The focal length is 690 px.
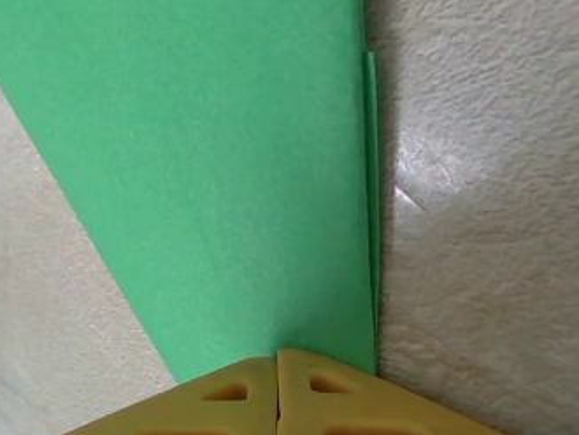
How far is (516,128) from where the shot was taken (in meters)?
0.061

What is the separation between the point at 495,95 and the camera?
6.1cm

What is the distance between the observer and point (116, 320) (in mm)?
127

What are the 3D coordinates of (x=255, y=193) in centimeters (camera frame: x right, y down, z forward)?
(-0.4, -0.3, 8.5)

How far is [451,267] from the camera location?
0.072 meters

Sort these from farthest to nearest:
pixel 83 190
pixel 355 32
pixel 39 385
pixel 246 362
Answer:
1. pixel 39 385
2. pixel 83 190
3. pixel 246 362
4. pixel 355 32

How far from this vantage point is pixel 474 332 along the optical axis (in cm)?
7.3

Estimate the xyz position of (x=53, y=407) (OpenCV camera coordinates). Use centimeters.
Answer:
(-5.4, 4.3, 16.3)

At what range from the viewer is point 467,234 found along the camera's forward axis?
6.9 cm

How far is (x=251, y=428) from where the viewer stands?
0.242 ft

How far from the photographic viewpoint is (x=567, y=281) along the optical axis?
2.50 inches

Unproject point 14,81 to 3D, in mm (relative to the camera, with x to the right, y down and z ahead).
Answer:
(-49, -24, 120)

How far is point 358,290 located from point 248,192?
1.8cm

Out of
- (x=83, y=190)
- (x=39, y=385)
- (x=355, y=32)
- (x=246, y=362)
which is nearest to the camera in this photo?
(x=355, y=32)

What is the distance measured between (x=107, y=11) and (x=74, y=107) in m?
0.022

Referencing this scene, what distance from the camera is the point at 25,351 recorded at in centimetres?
16.4

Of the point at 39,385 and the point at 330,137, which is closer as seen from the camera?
the point at 330,137

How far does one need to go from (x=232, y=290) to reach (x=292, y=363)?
0.045 feet

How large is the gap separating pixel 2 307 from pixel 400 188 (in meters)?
0.124

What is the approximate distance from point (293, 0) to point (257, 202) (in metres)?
0.026

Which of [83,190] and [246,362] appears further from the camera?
[83,190]
